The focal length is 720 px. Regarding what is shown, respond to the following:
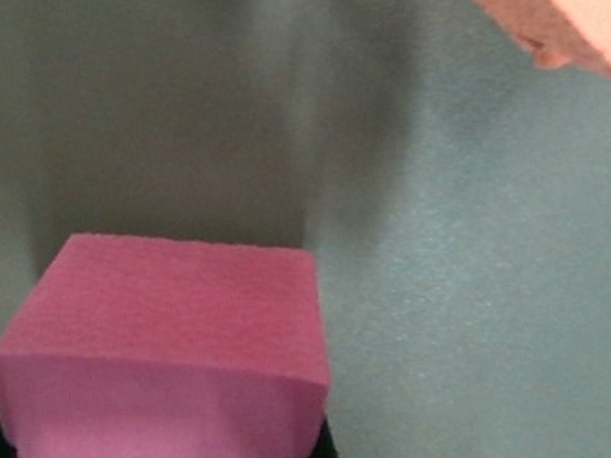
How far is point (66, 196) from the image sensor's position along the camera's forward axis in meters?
0.18

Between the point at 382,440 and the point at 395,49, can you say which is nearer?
the point at 395,49

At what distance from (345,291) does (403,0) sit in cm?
7.4

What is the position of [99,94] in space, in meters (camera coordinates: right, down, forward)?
(-0.051, -0.034, 0.174)

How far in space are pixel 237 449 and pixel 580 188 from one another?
0.356 ft

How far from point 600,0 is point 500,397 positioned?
11.9cm

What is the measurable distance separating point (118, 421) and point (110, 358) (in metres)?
0.01

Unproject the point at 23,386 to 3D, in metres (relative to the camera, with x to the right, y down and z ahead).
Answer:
(-0.048, 0.027, 0.120)

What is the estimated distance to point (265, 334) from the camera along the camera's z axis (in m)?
0.13

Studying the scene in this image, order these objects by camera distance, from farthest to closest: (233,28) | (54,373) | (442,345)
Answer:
(442,345) > (233,28) > (54,373)

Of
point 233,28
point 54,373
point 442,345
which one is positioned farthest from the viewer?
point 442,345

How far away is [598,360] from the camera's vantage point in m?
0.20

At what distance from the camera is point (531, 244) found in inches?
7.41

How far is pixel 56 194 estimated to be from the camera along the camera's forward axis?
18.2cm

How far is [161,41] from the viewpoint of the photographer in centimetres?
17.0

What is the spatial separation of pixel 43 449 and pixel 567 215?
132 millimetres

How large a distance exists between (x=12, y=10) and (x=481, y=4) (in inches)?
4.39

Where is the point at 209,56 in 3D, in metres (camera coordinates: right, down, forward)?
(-0.023, -0.042, 0.172)

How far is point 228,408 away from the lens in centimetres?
12.2

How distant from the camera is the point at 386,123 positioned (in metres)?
0.18

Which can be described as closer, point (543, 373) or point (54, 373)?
point (54, 373)

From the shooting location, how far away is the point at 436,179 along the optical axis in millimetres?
182
